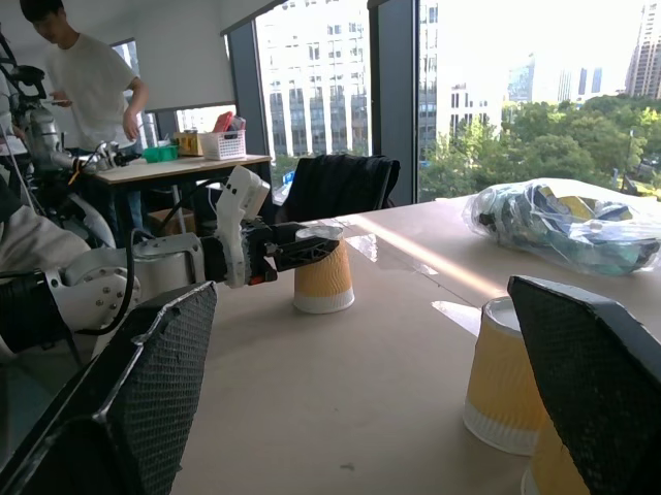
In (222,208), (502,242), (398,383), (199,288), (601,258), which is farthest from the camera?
(502,242)

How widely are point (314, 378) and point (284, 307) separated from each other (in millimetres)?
140

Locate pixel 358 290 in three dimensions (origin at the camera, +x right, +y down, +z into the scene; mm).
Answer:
(44, 54, 507)

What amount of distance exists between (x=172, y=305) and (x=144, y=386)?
0.67 inches

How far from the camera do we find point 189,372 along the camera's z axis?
0.08m

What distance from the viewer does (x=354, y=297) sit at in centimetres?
48.8

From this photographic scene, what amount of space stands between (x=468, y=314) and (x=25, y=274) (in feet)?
1.33

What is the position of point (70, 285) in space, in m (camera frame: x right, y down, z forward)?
(-0.204, 0.031, 0.332)

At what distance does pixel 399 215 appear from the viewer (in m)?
0.81

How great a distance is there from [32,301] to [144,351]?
0.32 metres

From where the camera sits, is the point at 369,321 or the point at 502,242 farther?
the point at 502,242

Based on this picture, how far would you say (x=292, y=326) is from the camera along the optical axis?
1.418 feet

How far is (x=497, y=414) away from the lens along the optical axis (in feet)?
0.89

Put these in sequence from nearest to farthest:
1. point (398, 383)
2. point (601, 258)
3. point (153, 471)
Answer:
1. point (153, 471)
2. point (398, 383)
3. point (601, 258)

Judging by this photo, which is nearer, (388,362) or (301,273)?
(388,362)

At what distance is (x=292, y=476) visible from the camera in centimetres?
25.9

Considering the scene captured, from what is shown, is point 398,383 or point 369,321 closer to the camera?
point 398,383

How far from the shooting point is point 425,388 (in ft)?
1.07

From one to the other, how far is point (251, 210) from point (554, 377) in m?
0.35

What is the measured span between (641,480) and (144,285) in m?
0.36

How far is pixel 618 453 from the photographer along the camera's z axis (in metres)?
0.07

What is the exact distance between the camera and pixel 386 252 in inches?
24.62

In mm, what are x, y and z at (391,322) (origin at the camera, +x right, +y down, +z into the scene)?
(71, 79, 427)
